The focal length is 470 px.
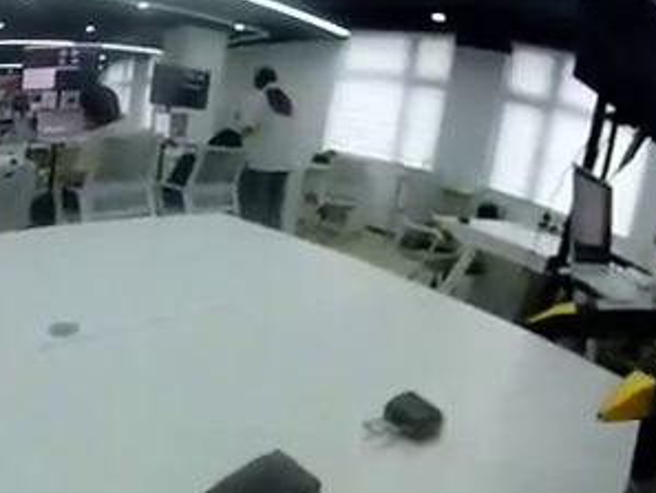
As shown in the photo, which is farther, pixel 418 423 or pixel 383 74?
pixel 383 74

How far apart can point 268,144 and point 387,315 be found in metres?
3.590

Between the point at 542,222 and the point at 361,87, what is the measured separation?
8.599ft

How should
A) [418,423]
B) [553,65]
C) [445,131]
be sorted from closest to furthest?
[418,423] → [553,65] → [445,131]

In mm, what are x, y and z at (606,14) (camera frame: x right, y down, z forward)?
(524, -471, 697)

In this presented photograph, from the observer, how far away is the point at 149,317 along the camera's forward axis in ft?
1.853

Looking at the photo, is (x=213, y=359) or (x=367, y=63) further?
(x=367, y=63)

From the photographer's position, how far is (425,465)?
37.3 cm

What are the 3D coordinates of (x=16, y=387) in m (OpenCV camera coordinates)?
(-0.294, 0.120, 0.354)

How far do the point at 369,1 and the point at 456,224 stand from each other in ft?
11.209

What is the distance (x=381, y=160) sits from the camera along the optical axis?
5.044 meters

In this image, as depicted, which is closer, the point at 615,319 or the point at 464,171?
the point at 615,319

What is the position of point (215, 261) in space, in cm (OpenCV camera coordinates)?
(-20.7, 2.6, 84.9)

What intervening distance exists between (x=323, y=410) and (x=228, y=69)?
662.3 centimetres

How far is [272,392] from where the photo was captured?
445mm

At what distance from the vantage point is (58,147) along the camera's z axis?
106.57 inches

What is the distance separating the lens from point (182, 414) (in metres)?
0.380

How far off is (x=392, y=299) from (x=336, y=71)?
5.162 m

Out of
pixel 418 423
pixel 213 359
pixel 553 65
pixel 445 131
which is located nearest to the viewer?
pixel 418 423

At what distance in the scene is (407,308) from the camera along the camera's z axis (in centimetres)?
78.3

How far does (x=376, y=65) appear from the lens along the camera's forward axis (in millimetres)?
5163

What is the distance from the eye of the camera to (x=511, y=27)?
4231 mm

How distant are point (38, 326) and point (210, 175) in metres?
2.892
